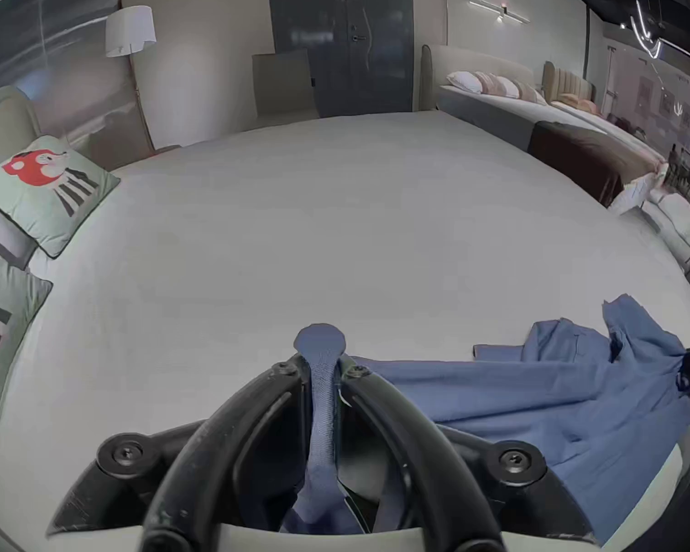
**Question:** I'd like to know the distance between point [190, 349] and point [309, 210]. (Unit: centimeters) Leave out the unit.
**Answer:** 30.7

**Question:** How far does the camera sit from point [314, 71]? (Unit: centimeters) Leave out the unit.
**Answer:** 191.3

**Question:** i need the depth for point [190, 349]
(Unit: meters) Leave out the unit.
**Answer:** 0.267

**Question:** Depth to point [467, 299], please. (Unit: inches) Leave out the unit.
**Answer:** 12.3

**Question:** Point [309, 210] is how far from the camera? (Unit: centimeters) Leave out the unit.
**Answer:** 45.6

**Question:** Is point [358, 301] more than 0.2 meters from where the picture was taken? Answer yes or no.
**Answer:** yes

